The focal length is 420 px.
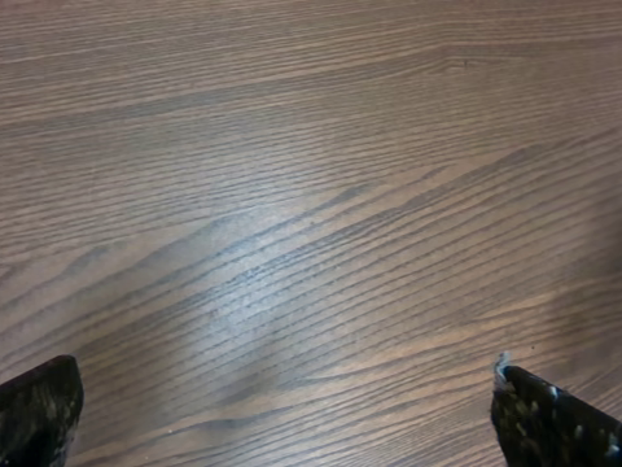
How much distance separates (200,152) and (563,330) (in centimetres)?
31.5

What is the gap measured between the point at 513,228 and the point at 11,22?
0.402m

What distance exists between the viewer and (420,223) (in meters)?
0.328

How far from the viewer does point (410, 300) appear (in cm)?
31.4

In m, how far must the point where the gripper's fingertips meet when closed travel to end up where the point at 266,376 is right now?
0.195

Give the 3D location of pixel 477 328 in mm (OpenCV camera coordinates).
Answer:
(126, 73, 324)

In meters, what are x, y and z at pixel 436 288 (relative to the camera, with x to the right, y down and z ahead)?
(0.094, 0.042, 0.321)

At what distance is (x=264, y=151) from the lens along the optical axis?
30.6cm

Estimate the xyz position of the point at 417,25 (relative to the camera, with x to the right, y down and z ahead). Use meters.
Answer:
(0.091, -0.178, 0.362)

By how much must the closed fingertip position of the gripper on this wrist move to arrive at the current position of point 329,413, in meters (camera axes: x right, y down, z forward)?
(0.017, 0.088, 0.190)

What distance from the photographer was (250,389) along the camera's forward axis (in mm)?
274

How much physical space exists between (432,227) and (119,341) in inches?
9.30

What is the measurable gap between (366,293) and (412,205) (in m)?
0.079

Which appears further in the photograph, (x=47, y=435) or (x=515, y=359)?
(x=515, y=359)

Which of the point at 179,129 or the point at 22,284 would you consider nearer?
the point at 22,284

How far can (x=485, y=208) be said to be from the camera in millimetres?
345

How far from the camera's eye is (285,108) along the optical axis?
0.317 meters

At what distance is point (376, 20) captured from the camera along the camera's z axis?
0.352 metres

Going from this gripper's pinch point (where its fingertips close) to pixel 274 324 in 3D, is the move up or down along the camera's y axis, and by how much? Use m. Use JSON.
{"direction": "down", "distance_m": 0.028}

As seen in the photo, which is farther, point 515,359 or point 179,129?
point 515,359

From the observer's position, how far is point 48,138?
0.883 feet

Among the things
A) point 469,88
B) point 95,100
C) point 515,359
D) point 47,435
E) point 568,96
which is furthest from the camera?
point 568,96

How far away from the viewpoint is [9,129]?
0.264m

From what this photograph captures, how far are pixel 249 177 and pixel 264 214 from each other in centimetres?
2.9

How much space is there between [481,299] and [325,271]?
12.7cm

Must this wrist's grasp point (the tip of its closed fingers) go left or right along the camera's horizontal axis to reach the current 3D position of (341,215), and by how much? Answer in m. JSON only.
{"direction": "right", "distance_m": 0.027}

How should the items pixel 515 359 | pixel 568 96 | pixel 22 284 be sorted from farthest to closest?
pixel 568 96, pixel 515 359, pixel 22 284
